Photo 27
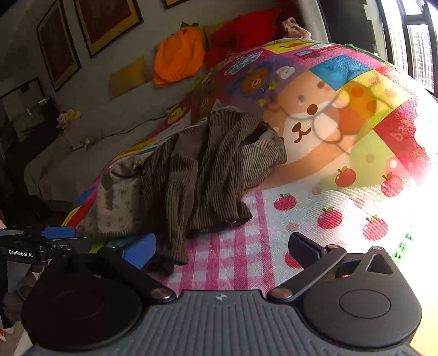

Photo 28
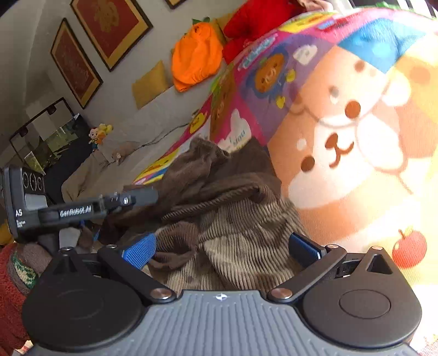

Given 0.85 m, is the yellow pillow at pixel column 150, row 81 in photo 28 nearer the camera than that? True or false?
False.
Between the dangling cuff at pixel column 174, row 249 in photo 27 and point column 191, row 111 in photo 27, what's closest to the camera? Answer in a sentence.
Looking at the dangling cuff at pixel column 174, row 249 in photo 27 and point column 191, row 111 in photo 27, the camera sits closer to the dangling cuff at pixel column 174, row 249 in photo 27.
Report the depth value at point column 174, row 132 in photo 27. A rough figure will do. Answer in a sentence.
Along the camera's viewing axis, point column 174, row 132 in photo 27 is 0.77 m out.
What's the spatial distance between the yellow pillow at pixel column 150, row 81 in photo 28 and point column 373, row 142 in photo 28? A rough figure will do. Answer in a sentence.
From the yellow pillow at pixel column 150, row 81 in photo 28 to point column 373, row 142 in photo 28 it is 1.54 m.
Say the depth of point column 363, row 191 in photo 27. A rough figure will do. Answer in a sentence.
Relative to the camera, point column 363, row 191 in photo 27 sits at a depth of 0.20 m.
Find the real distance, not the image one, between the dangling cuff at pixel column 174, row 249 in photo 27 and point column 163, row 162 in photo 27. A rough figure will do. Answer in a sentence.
Taking depth into account, the dangling cuff at pixel column 174, row 249 in photo 27 and point column 163, row 162 in photo 27 are 0.19 m apart.
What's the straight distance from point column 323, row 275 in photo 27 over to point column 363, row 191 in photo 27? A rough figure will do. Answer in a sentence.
Going straight from point column 323, row 275 in photo 27 to point column 363, row 191 in photo 27 covers 0.19 m.
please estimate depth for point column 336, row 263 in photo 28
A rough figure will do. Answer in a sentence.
Point column 336, row 263 in photo 28 is at a depth of 0.07 m.
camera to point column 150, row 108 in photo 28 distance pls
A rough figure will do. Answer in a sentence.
Point column 150, row 108 in photo 28 sits 1.35 m from the camera.
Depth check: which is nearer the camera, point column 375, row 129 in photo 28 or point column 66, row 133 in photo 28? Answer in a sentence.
Comparing how far point column 375, row 129 in photo 28 and point column 66, row 133 in photo 28 are from the camera, the nearer is point column 375, row 129 in photo 28.
